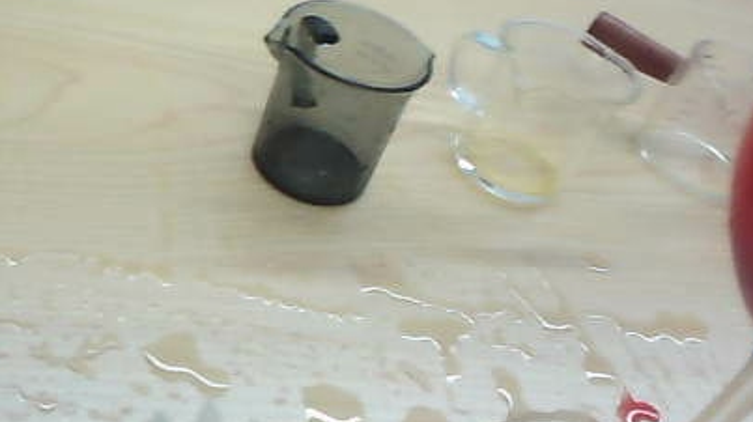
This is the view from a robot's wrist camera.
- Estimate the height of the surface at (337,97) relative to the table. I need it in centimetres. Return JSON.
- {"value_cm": 5.4}
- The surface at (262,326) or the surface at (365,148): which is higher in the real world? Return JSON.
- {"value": "surface at (365,148)"}
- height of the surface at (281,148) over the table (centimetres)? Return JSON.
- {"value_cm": 1.9}
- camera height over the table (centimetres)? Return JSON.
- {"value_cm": 21.7}
